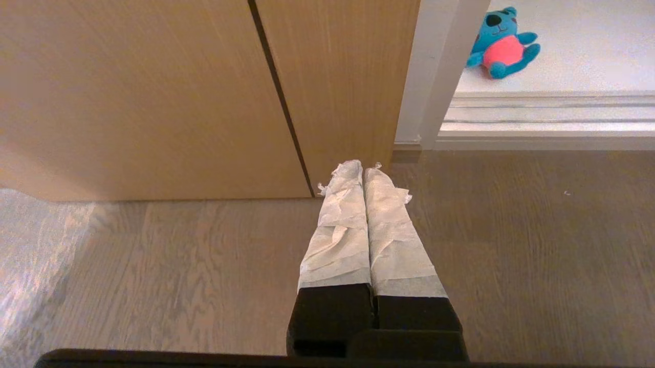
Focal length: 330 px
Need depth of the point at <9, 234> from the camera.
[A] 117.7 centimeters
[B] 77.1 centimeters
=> B
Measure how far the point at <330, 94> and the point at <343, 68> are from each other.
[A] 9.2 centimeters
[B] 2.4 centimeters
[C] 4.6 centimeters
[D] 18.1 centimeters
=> C
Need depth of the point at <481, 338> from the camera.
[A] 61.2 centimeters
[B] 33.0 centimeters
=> A
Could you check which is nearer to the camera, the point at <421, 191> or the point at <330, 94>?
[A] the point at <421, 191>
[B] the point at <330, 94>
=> B
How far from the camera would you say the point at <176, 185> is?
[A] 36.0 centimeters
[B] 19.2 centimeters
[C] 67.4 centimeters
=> C
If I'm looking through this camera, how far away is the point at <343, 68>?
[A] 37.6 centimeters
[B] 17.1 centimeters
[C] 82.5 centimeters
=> A
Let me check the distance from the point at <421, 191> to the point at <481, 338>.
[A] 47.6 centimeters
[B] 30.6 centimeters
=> B
